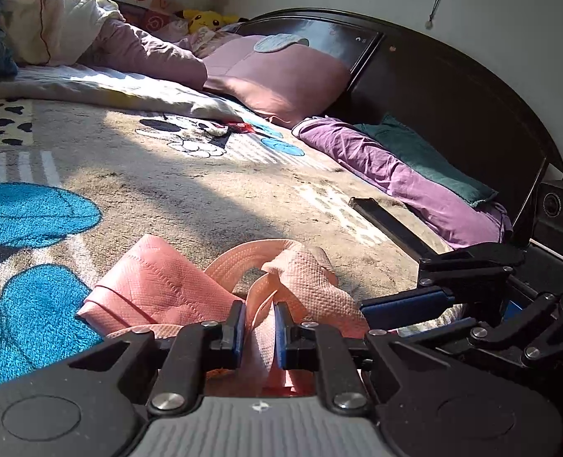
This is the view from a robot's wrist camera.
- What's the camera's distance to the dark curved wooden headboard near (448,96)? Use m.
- Looks like 0.875 m.
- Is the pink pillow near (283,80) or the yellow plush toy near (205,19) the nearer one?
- That would be the pink pillow.
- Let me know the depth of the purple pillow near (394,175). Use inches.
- About 26.4 in from the camera.
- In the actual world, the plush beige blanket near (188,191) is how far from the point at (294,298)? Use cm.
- Best guess: 18.1 cm.
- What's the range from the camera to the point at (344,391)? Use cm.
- 6.4 cm or so.
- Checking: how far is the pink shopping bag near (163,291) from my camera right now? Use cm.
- 13.7 cm, roughly.
